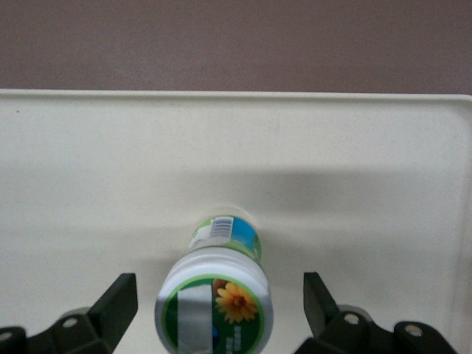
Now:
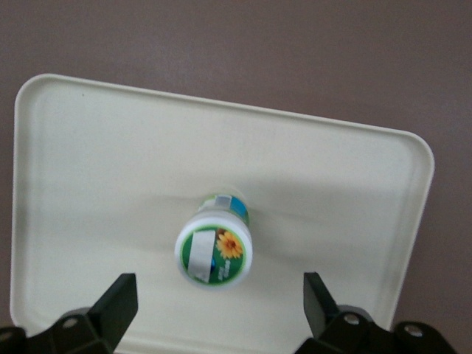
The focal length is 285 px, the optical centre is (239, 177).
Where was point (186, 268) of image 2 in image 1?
[175, 346]
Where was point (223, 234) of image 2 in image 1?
[223, 287]
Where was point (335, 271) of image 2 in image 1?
[385, 295]
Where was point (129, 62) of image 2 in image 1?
[71, 59]
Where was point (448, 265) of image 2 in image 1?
out of view
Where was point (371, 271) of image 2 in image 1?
[434, 289]
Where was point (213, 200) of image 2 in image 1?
[209, 227]
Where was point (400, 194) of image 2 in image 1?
[460, 181]
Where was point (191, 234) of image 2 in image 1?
[175, 295]
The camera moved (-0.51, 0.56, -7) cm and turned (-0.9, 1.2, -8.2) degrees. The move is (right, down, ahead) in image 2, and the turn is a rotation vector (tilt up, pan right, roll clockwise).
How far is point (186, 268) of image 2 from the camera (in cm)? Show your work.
Match in image 1: (175, 346)
Lens distortion: small
Without the rotation = (175, 346) rotated by (0.9, -1.2, 8.2) degrees = (146, 330)
Disparity in y = 330 - 268 = 62 px
Pixels from centre = 330 - 177 = 153 px
Depth = (focal length * move down - pixels from centre * move ahead) / disparity = (285 * 0.56 - 153 * (-7)) / 62 = (159.6 - (-1071)) / 62 = 1230.6 / 62 = 19.8 cm
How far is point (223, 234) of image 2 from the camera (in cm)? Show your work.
Match in image 1: (223, 287)
Lens distortion: small
Without the rotation = (223, 287) rotated by (0.9, -1.2, 8.2) degrees = (202, 278)
Disparity in y = 278 - 234 = 44 px
Pixels from centre = 278 - 177 = 101 px
Depth = (focal length * move down - pixels from centre * move ahead) / disparity = (285 * 0.56 - 101 * (-7)) / 44 = (159.6 - (-707)) / 44 = 866.6 / 44 = 19.7 cm
